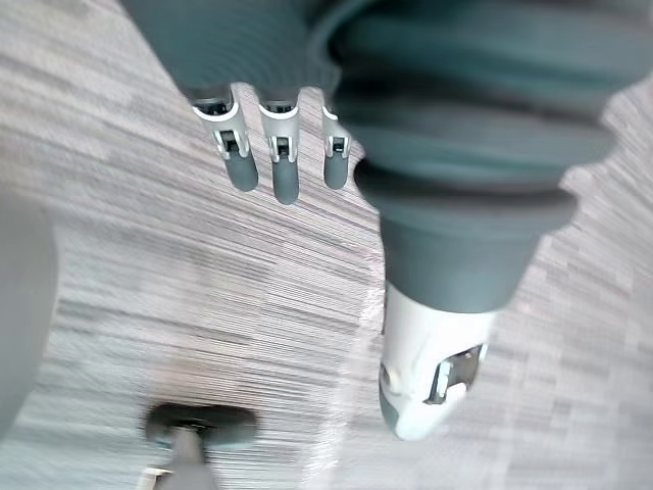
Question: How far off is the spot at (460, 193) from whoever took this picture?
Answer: Approximately 2.5 in.

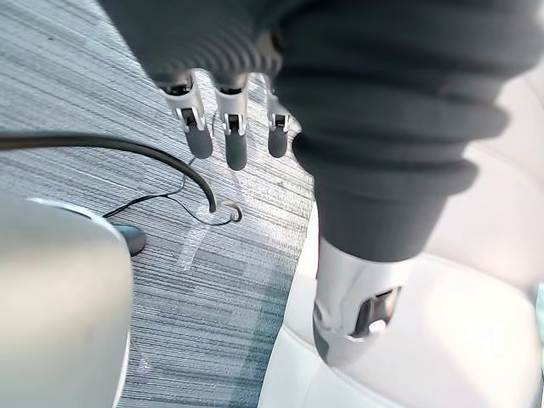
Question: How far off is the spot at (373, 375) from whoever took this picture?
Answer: Approximately 13.4 in.

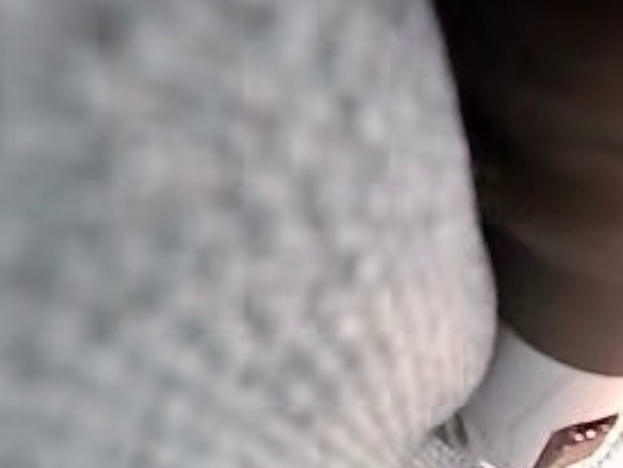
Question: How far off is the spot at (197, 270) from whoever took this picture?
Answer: Approximately 2.9 in.

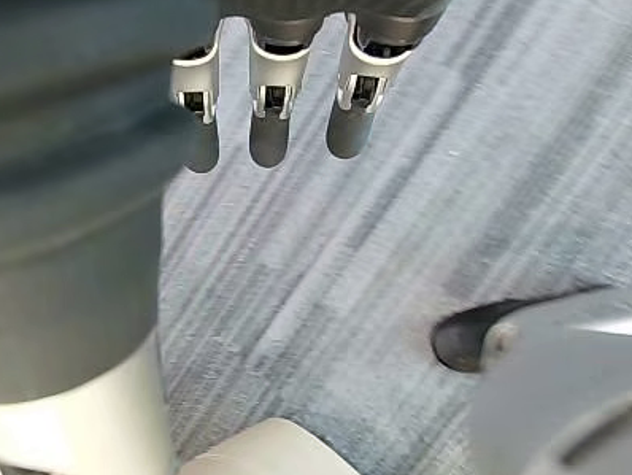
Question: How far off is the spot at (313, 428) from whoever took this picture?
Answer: Approximately 23.8 in.

